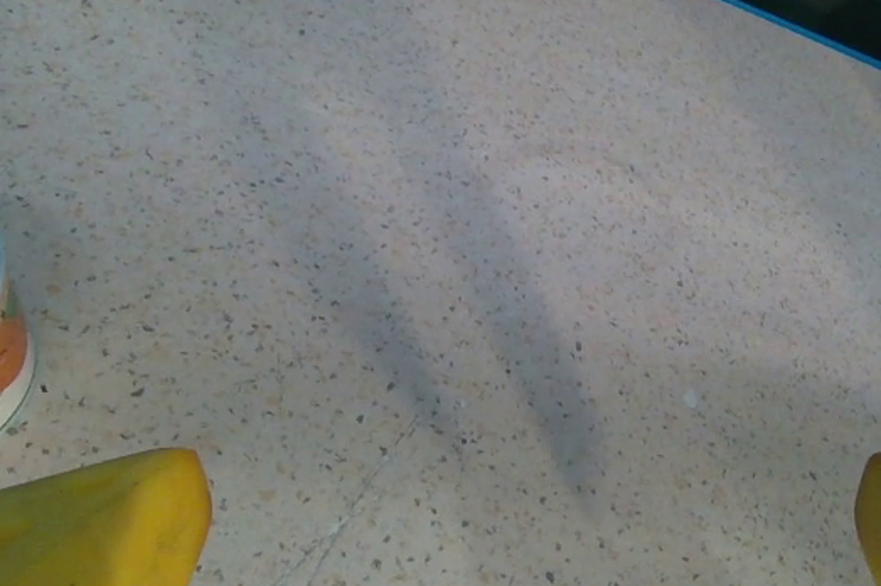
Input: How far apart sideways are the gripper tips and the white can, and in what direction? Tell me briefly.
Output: Close to 0.156 metres left.
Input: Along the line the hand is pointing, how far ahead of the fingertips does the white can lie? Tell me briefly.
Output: 0.089 metres forward.
